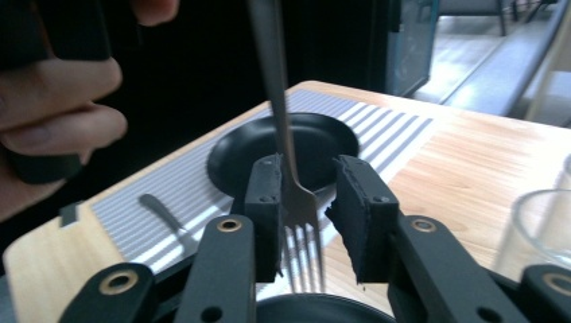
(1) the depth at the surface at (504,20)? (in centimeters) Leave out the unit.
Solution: 261.2
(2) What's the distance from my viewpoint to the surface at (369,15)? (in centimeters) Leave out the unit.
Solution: 129.2
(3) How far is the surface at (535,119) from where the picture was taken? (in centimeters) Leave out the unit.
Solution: 140.8
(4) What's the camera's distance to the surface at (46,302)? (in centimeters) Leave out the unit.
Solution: 29.5
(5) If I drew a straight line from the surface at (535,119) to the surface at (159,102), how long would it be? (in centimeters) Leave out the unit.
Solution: 172.0
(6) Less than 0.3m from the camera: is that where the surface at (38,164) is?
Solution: yes
